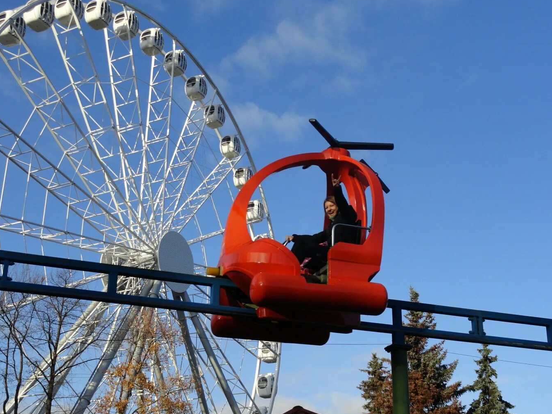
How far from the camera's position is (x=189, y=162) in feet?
82.2

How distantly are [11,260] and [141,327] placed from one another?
15190 millimetres

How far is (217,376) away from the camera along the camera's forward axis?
23.6m

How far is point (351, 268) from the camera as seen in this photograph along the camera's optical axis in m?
7.70

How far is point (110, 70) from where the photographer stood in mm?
23247

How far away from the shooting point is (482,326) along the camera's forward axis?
28.8 feet

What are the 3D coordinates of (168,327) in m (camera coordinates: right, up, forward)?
(-3.19, -3.59, 22.75)

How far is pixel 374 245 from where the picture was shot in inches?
312

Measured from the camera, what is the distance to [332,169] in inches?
347

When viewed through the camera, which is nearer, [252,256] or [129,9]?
[252,256]

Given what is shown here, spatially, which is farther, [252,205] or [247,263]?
[252,205]

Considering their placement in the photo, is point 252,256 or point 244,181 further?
point 244,181

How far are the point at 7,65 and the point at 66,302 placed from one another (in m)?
6.54

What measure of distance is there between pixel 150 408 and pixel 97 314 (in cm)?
315

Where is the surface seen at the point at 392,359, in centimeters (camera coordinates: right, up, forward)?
(127, -168, 835)

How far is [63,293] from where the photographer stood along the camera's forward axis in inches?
279

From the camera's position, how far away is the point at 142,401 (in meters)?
20.3

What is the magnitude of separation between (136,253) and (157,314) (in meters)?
2.03

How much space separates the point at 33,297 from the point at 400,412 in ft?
43.3

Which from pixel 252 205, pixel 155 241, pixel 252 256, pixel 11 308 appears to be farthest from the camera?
pixel 252 205

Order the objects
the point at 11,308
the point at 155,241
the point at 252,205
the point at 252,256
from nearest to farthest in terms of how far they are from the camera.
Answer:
the point at 252,256, the point at 11,308, the point at 155,241, the point at 252,205

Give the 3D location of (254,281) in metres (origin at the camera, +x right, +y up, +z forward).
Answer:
(-0.20, -0.72, 7.37)

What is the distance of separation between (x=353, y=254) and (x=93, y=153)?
49.6 ft
